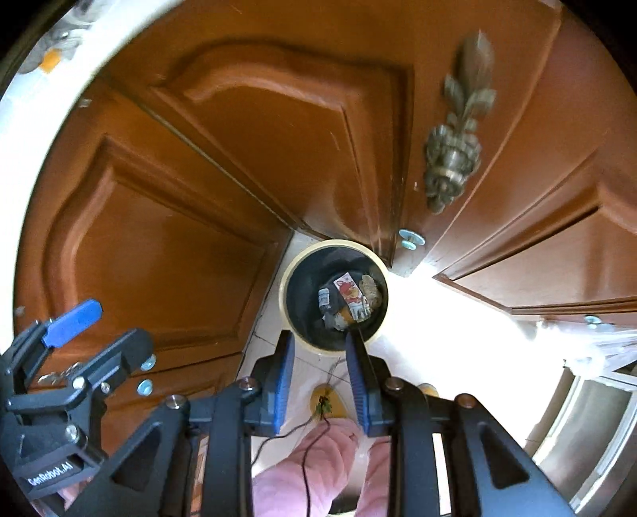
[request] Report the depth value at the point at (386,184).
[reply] 20.7 centimeters.
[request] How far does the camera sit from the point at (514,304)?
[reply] 41.4 centimeters.
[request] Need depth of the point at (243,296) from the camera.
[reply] 62.7 centimeters.
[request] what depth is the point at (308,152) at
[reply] 21.2 centimeters.
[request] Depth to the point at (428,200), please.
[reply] 18.0 centimeters.
